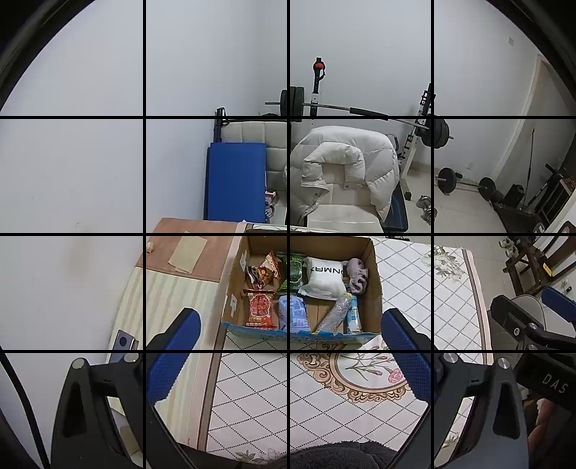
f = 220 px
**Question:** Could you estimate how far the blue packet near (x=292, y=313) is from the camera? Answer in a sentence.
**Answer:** The blue packet near (x=292, y=313) appears at a camera distance of 48.8cm.

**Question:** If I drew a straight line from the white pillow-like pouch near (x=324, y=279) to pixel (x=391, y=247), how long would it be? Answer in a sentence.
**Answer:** The distance from the white pillow-like pouch near (x=324, y=279) to pixel (x=391, y=247) is 28.8cm.

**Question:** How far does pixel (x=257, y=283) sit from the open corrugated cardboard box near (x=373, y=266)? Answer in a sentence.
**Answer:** Measured point to point, the open corrugated cardboard box near (x=373, y=266) and pixel (x=257, y=283) are 29.3cm apart.

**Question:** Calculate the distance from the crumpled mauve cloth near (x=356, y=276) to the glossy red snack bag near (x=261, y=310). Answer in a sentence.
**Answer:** Going straight from the crumpled mauve cloth near (x=356, y=276) to the glossy red snack bag near (x=261, y=310) covers 24.7cm.

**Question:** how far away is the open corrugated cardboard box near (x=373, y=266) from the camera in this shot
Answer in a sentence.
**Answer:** The open corrugated cardboard box near (x=373, y=266) sits 50.3cm from the camera.

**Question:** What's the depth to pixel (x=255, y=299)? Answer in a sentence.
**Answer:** The depth of pixel (x=255, y=299) is 51.3cm.

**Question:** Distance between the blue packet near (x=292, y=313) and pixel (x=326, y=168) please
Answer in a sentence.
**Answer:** The blue packet near (x=292, y=313) and pixel (x=326, y=168) are 75.3cm apart.

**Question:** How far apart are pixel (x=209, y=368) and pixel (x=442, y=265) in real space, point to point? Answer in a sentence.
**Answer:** Measured point to point, pixel (x=209, y=368) and pixel (x=442, y=265) are 76.7cm apart.

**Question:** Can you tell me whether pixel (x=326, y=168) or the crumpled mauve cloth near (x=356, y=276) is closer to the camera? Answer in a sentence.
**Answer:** For pixel (x=326, y=168) versus the crumpled mauve cloth near (x=356, y=276), closer to the camera is the crumpled mauve cloth near (x=356, y=276).

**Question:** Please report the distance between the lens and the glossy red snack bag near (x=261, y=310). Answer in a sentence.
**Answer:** The glossy red snack bag near (x=261, y=310) is at a depth of 49.8cm.

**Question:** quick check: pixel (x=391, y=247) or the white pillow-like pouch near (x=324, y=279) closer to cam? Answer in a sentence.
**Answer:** Between pixel (x=391, y=247) and the white pillow-like pouch near (x=324, y=279), the one closer to the camera is the white pillow-like pouch near (x=324, y=279).

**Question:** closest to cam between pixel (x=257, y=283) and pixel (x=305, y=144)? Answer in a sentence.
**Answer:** Of pixel (x=257, y=283) and pixel (x=305, y=144), nearest the camera position is pixel (x=257, y=283).

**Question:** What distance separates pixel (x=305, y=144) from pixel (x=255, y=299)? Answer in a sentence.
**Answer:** The distance of pixel (x=305, y=144) from pixel (x=255, y=299) is about 74.4cm.

